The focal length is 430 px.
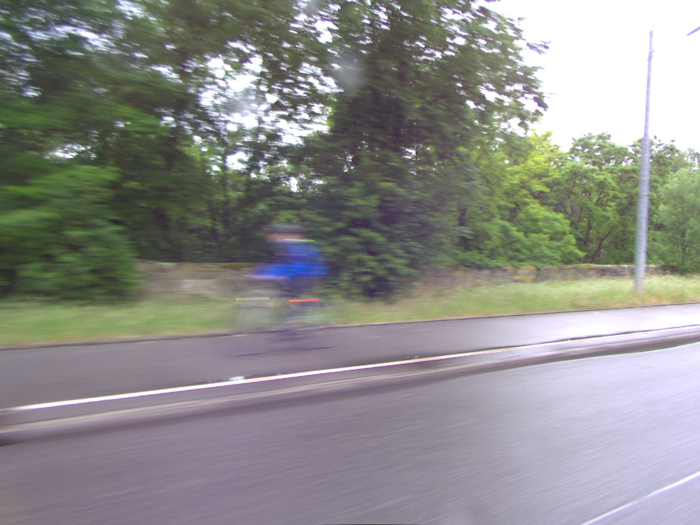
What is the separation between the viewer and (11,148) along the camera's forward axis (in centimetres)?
1042

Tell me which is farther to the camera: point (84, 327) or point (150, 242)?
point (150, 242)

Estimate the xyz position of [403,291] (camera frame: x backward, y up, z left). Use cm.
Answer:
(-1288, -83, -163)

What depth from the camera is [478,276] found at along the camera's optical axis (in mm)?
16675

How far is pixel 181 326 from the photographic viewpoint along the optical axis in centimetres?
742

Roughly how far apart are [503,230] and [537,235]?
1.46 m

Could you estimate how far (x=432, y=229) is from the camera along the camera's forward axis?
12.4 m

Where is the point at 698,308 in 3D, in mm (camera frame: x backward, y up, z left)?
(-12292, -1310, -10440)

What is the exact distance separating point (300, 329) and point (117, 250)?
248 inches

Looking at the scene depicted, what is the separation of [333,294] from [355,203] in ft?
16.1

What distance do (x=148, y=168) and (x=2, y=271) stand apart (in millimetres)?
4615

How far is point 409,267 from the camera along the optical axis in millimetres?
12045

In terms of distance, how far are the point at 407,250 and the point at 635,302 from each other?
7318 millimetres

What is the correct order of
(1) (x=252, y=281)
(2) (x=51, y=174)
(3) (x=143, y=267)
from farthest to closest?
(1) (x=252, y=281) → (3) (x=143, y=267) → (2) (x=51, y=174)

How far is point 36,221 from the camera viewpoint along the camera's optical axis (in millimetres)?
9321

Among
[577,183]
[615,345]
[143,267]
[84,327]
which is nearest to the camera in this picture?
[84,327]

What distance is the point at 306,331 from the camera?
264 inches

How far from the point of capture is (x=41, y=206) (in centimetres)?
929

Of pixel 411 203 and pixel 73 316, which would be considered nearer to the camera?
pixel 73 316

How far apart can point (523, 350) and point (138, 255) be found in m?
10.9

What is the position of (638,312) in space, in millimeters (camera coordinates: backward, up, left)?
(-11082, -1283, -7722)

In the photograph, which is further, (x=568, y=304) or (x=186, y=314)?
(x=568, y=304)

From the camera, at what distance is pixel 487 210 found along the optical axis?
80.2ft
